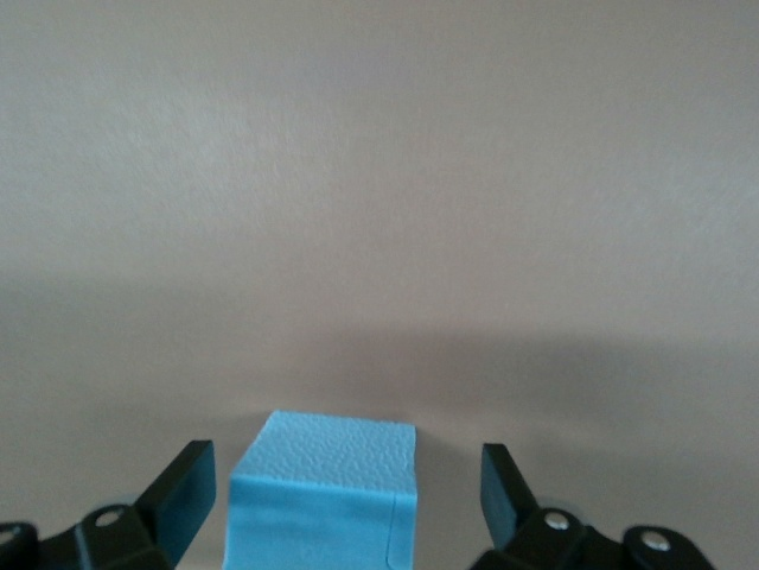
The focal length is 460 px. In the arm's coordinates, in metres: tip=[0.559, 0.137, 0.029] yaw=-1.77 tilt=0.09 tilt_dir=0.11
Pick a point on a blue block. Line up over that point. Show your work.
Blue block: at (323, 487)
Going straight down, the gripper lands at: (352, 454)
Error right in the picture ≈ -0.007 m
Error up in the picture ≈ 0.001 m
Picture right, in the arm's axes = (cos(yaw), sin(yaw)) = (cos(-1.77), sin(-1.77)) = (-0.198, -0.980)
Picture up, in the arm's axes = (-sin(yaw), cos(yaw)) = (0.980, -0.198)
Move = error right × picture right + error up × picture up = -0.007 × (-0.198, -0.980) + 0.001 × (0.980, -0.198) = (0.002, 0.007) m
Goal = tip + move = (0.559, 0.137) + (0.002, 0.007) = (0.561, 0.144) m
Length of the move = √(0.002² + 0.007²) = 0.007 m
Lined up before moving (within 0.02 m)? 0.007 < 0.02, so yes
